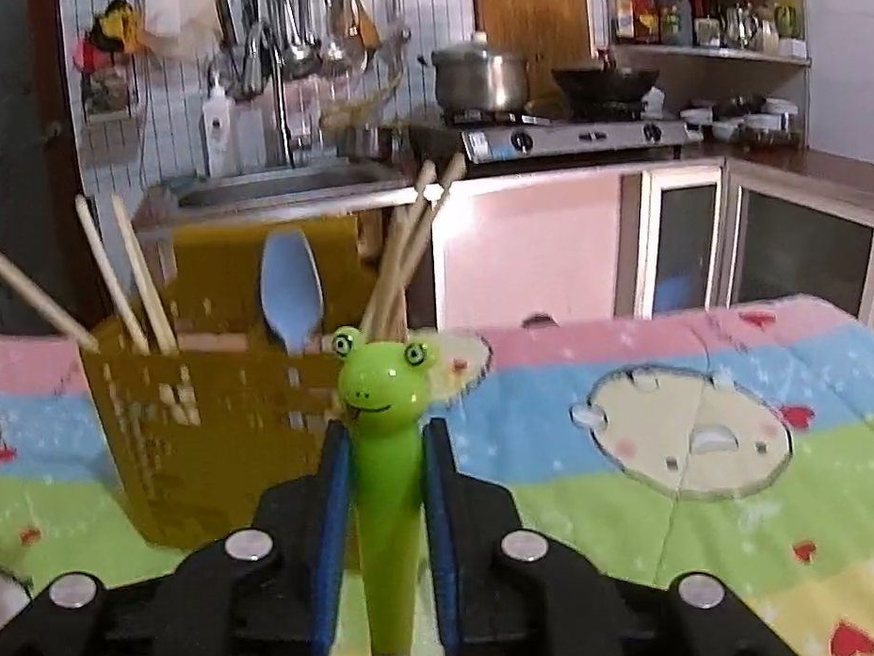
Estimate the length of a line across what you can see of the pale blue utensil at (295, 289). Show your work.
Physical span ≈ 3.3 cm
Opposite edges: (260, 296), (321, 285)
Span in the image = sqrt((321 - 260)^2 + (296 - 285)^2) = 62 px
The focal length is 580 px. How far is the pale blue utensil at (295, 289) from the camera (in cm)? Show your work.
Distance from the camera = focal length * physical span / span in the image = 580 * 3.3 / 62 = 30.9 cm
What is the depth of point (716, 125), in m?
1.71
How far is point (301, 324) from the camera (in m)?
0.30
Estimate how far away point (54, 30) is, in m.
1.31
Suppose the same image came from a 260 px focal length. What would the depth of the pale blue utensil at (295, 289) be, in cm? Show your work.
Distance from the camera = focal length * physical span / span in the image = 260 * 3.3 / 62 = 13.8 cm
